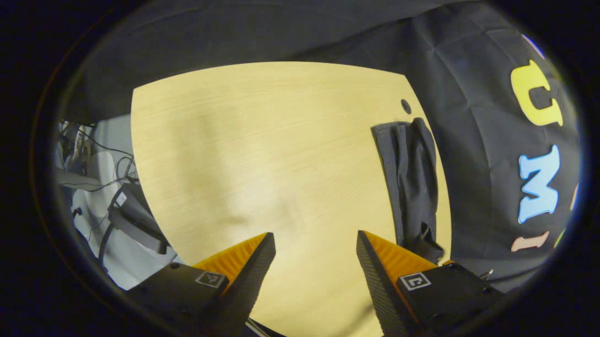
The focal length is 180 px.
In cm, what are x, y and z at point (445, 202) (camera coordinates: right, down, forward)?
(58.8, 17.0, 52.6)

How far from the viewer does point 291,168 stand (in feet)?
0.92

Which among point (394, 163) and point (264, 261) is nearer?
point (264, 261)

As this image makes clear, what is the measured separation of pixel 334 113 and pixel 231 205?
273mm

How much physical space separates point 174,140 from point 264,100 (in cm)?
16.8

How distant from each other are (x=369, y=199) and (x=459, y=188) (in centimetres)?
70.2

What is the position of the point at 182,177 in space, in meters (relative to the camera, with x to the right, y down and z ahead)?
(-0.172, 0.016, 0.215)

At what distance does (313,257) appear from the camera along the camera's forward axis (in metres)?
0.27

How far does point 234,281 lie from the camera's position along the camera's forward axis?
2.93 inches

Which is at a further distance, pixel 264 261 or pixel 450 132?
pixel 450 132

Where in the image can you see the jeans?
(411, 181)

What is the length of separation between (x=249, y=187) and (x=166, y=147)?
0.15 metres

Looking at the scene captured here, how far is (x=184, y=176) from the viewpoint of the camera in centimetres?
21.7

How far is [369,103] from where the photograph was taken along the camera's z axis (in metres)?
0.40

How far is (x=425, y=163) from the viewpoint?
0.38m

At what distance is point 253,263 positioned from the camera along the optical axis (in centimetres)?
9.9

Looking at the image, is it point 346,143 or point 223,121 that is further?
point 346,143

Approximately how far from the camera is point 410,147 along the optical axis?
0.39 m
